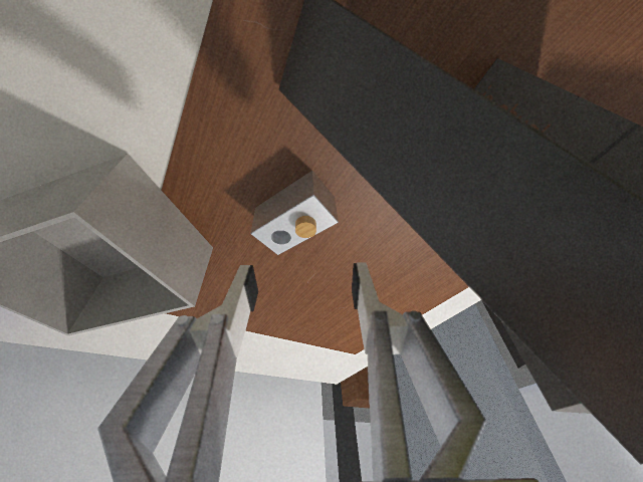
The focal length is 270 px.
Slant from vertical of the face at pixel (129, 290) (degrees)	0
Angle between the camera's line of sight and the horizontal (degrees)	44
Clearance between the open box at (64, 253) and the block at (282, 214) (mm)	64
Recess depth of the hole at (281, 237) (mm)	11
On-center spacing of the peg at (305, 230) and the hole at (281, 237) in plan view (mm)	25
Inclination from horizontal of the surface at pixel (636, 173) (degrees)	90
